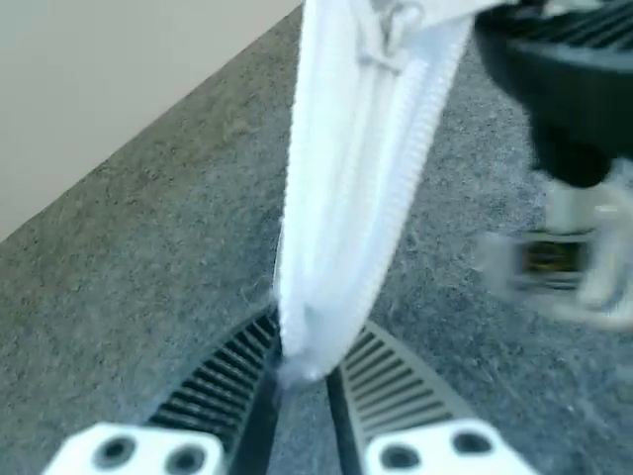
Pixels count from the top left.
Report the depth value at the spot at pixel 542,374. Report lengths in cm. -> 20.0
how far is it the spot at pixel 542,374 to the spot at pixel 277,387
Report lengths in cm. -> 14.8
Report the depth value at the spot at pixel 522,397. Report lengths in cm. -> 19.8
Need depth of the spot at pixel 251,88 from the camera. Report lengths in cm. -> 38.8
